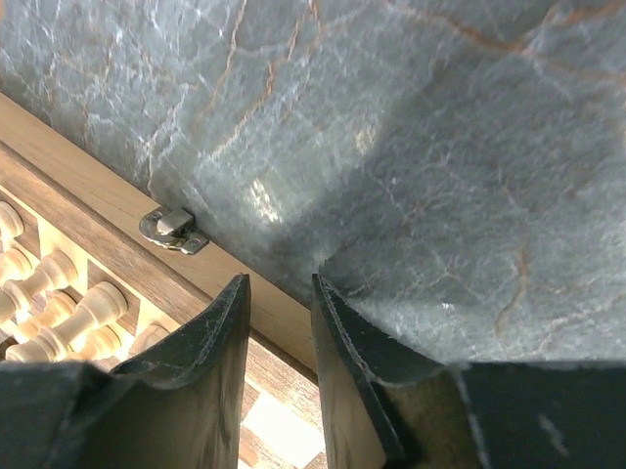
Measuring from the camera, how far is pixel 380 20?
101 millimetres

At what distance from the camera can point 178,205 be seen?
0.166 m

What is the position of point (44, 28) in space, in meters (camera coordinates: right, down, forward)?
(-0.102, -0.078, 0.152)

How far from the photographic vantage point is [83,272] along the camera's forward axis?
0.169 meters

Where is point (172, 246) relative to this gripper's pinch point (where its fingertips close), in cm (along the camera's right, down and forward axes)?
(-4.0, -1.3, 0.3)

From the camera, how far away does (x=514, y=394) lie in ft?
0.110

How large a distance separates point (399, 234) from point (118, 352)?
0.451ft

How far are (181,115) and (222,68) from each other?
26mm

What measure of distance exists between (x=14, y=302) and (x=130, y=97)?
0.314 feet

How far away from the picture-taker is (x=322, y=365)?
0.106 meters

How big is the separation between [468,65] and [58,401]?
10.0cm

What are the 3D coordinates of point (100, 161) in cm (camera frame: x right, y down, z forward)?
(-9.2, -3.2, 17.7)

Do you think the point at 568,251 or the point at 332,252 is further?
the point at 332,252

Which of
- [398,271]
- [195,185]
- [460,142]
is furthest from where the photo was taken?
[195,185]

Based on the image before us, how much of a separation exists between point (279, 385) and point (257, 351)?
0.015 m

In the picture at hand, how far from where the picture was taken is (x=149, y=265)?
148mm

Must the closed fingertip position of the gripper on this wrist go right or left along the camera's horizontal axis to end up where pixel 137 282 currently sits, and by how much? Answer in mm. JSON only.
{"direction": "left", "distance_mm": 55}

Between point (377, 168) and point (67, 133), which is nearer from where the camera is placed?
point (377, 168)

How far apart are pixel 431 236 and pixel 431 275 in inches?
0.52

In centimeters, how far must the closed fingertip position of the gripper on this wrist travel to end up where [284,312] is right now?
1.1

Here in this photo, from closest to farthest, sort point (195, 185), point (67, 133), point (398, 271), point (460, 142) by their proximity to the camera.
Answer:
point (460, 142) → point (398, 271) → point (195, 185) → point (67, 133)

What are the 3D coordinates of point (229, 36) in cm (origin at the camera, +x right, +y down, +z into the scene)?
(-2.4, -5.7, 12.0)

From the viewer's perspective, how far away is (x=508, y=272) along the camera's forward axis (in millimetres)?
117

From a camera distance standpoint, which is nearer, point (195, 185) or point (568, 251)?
point (568, 251)

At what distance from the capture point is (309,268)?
5.92 inches

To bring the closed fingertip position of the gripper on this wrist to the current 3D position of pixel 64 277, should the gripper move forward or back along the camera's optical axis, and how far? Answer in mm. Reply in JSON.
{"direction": "forward", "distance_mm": 20}

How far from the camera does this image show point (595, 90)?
0.294 feet
